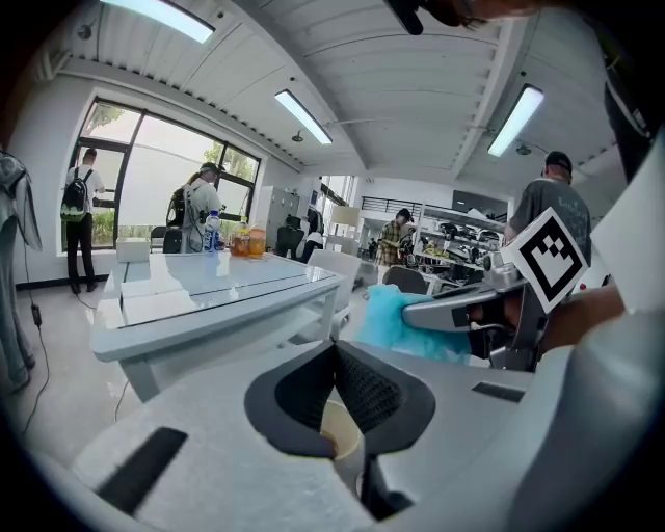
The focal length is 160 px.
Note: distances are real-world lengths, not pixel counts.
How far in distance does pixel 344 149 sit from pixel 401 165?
4.349 feet

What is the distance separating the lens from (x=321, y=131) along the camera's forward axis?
77.12 inches

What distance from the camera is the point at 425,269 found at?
2.077 meters

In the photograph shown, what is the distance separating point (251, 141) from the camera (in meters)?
2.636

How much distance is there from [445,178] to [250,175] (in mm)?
4387

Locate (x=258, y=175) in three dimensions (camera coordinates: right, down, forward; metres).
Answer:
(-1.790, -2.156, 3.281)

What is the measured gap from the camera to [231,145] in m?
2.498

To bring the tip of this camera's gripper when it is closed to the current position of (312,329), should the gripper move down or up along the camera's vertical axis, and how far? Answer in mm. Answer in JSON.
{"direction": "down", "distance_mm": 342}

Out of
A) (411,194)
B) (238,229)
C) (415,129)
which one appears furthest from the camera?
(411,194)

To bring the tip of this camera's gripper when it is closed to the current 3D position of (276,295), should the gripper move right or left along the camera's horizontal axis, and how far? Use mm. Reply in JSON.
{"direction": "left", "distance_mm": 156}

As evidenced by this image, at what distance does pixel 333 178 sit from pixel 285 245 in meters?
3.356

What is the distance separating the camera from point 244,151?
2.806 metres

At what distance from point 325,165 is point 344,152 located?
2.787 feet

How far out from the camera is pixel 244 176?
308.3cm

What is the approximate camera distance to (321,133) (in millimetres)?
2008

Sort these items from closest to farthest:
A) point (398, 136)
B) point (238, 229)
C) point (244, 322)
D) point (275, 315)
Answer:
point (244, 322), point (275, 315), point (238, 229), point (398, 136)

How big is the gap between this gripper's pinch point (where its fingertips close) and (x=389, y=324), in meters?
0.087

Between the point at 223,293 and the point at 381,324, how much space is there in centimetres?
35.5

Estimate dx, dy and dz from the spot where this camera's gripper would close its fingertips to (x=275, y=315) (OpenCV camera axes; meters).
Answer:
(-0.153, 0.076, 0.268)

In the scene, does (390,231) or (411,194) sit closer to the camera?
(390,231)

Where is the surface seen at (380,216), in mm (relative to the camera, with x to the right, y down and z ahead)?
(1591, -1600, 4990)

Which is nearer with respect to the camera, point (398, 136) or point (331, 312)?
point (331, 312)

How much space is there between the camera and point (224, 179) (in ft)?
8.816

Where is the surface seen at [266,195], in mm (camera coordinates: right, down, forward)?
(-1457, -1517, 3156)

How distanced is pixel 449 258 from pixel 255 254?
9.862 feet

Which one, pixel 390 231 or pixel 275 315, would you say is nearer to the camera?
pixel 275 315

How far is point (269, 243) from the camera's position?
338.8 centimetres
